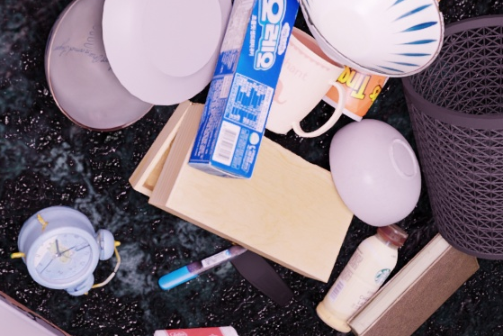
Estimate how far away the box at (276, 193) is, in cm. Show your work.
Edges: (153, 142), (344, 239)
Physical size parallel to the image plane ≈ 25.9 cm
Size in the image = √((344 - 153)² + (239 - 142)²) = 214 px
Focal length ≈ 830 px
Distance from the camera = focal length × physical size / size in the image = 830 × 25.9 / 214 = 100.5 cm
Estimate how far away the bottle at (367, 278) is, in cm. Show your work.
Edges: (397, 225), (328, 326)
Physical size parallel to the image plane ≈ 16.8 cm
Size in the image = √((397 - 328)² + (326 - 225)²) = 122 px
Distance from the camera = focal length × physical size / size in the image = 830 × 16.8 / 122 = 114.3 cm
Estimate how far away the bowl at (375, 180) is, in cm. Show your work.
Edges: (375, 119), (375, 226)
Physical size parallel to the image plane ≈ 13.1 cm
Size in the image = 226 - 119 = 107 px
Distance from the camera = focal length × physical size / size in the image = 830 × 13.1 / 107 = 101.6 cm
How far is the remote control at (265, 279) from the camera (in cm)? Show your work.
Edges: (239, 255), (290, 301)
Physical size parallel to the image plane ≈ 9.3 cm
Size in the image = √((290 - 239)² + (301 - 255)²) = 69 px
Distance from the camera = focal length × physical size / size in the image = 830 × 9.3 / 69 = 111.9 cm
